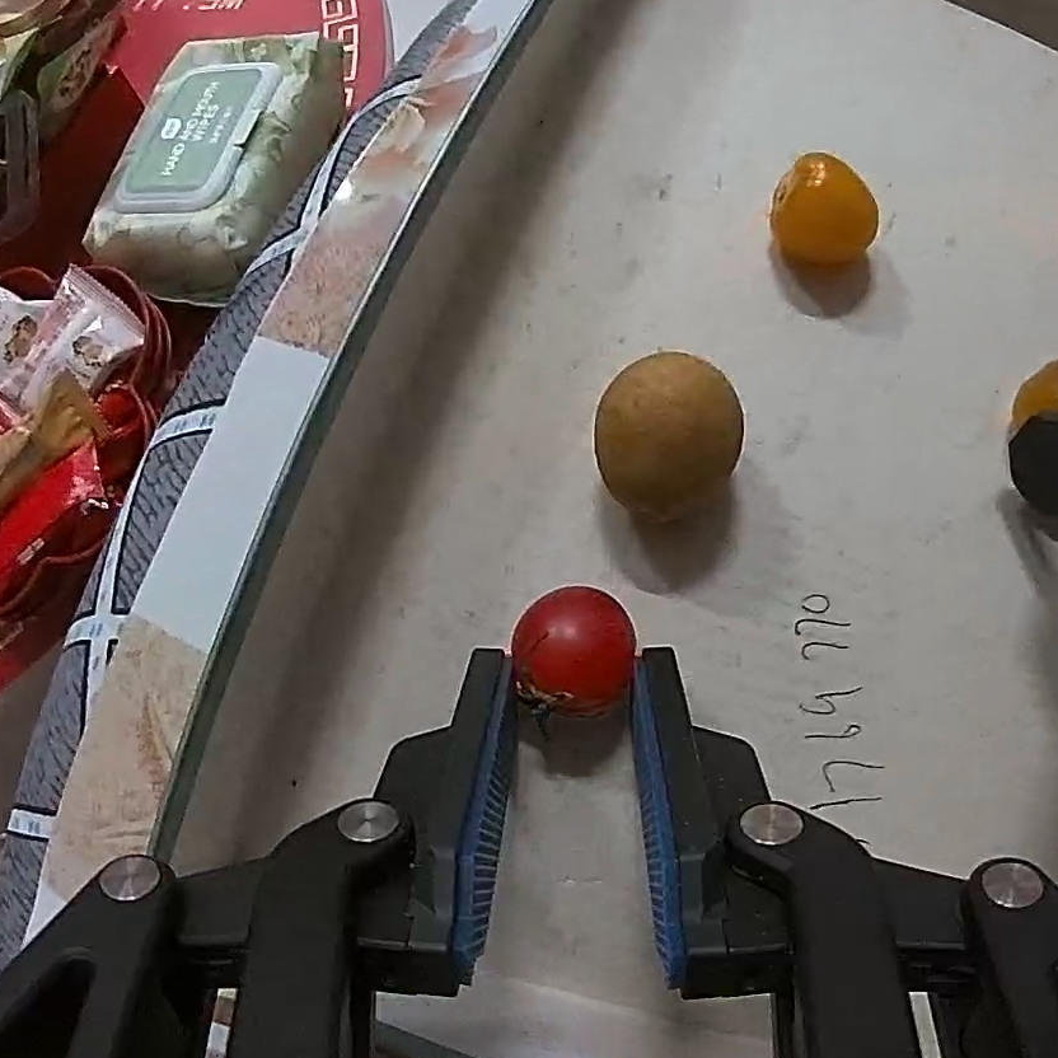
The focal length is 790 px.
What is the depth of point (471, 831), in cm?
8.1
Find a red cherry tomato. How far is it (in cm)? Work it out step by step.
Position in the image: (575, 633)
Opposite edges: (559, 713), (588, 586)
Span in the image = √((588 - 559)² + (713 - 586)²) = 130 px
Actual span ≈ 2.0 cm
Distance = focal length · actual span / span in the image = 790 · 2.0 / 130 = 12.2 cm
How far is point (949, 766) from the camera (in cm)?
12.5
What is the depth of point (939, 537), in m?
0.137
